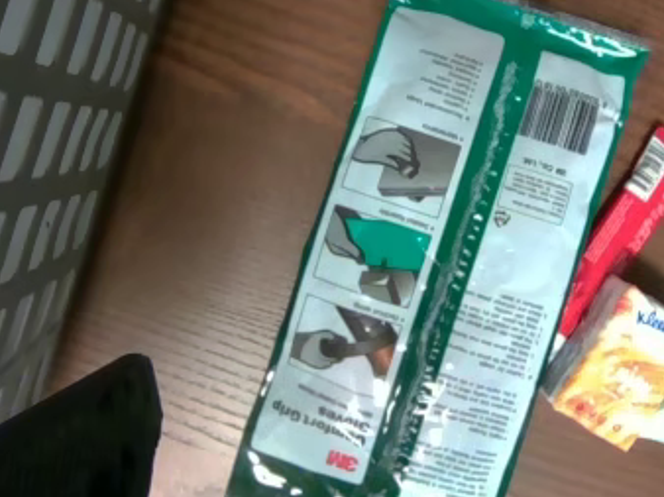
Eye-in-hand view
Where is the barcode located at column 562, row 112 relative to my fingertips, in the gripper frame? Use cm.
Right 6.8cm, down 4.9cm and forward 23.6cm.
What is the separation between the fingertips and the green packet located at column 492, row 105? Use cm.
24.1cm.
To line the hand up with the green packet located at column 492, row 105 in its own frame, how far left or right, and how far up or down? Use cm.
Right 3.2cm and down 4.5cm.
